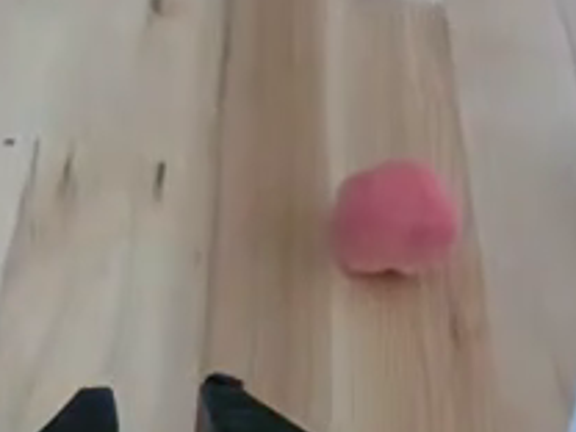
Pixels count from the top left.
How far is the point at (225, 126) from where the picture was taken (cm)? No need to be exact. 28
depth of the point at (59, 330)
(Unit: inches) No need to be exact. 9
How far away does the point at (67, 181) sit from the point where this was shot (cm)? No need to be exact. 25
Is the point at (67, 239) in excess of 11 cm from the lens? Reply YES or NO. YES
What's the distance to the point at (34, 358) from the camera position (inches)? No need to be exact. 8
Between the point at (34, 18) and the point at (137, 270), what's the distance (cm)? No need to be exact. 10
